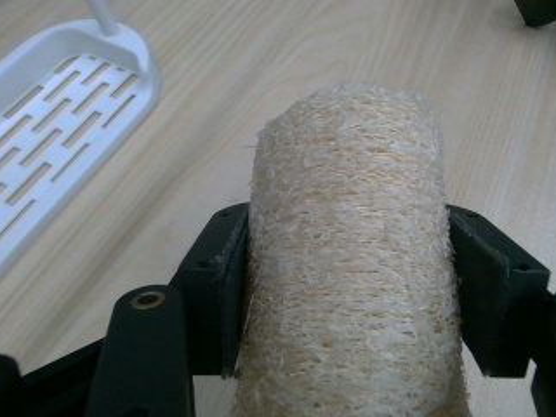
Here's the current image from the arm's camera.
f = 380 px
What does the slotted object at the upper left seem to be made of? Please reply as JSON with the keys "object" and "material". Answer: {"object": "slotted object at the upper left", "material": "plastic"}
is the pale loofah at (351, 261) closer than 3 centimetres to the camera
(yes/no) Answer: No.
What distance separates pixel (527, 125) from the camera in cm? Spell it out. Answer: Seventeen centimetres.
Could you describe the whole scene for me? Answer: A black gripper has its two jaws on either side of a pale beige, fibrous cylinder that looks like a loofah. Beneath is a light surface with a wood-grain pattern. A white slotted item with a handle lies at the upper left, and a bit of something dark shows at the top right corner.
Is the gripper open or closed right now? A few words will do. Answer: Partly open, around an object
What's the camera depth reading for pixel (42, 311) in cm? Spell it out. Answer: Fourteen centimetres.
